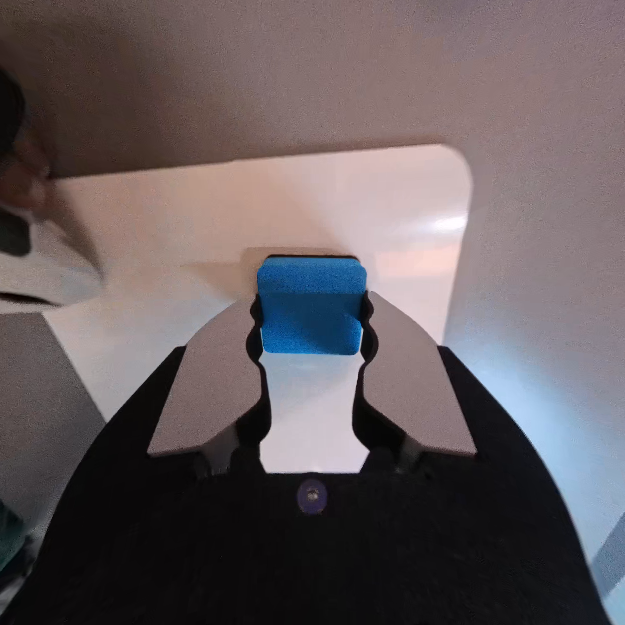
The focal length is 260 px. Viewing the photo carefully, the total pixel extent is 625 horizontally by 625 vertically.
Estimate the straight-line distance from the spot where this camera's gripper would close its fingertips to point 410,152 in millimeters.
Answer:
81

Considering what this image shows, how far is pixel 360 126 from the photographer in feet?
0.367

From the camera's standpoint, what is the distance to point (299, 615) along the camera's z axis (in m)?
0.037

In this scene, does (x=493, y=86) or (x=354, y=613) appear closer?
(x=354, y=613)

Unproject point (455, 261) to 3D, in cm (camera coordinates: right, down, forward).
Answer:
(7.5, -2.7, 13.8)

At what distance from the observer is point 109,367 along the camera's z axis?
168 mm

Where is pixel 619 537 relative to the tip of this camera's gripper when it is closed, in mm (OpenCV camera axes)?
(310, 235, 120)

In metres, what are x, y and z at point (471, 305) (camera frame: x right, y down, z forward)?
(0.091, -0.004, 0.150)

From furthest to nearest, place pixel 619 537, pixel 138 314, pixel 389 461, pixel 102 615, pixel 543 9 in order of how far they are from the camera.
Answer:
pixel 619 537 > pixel 138 314 > pixel 543 9 > pixel 389 461 > pixel 102 615

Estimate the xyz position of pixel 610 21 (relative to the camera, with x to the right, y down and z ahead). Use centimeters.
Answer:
(11.0, -10.8, 9.7)

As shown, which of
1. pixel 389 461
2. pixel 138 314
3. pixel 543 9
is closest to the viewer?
pixel 389 461

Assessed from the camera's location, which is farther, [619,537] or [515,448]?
[619,537]

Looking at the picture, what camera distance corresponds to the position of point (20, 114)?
8.3 cm

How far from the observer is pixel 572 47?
100 mm

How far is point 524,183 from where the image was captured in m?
0.122

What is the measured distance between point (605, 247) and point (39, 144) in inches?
10.76

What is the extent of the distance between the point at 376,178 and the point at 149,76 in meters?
0.101

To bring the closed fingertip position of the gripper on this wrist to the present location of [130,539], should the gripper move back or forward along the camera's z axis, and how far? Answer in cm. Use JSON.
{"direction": "back", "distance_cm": 10.0}

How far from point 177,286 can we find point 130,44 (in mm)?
98

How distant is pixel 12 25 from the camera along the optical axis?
9.7 cm

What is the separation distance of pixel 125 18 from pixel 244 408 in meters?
0.146

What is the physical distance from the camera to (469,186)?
0.122 m

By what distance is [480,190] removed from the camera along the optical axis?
12.3 cm

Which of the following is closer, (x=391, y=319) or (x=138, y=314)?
(x=391, y=319)

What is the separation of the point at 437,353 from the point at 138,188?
14.6cm

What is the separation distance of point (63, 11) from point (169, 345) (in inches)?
5.74

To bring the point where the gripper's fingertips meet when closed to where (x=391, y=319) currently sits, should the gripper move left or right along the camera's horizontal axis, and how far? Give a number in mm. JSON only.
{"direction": "right", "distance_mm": 32}
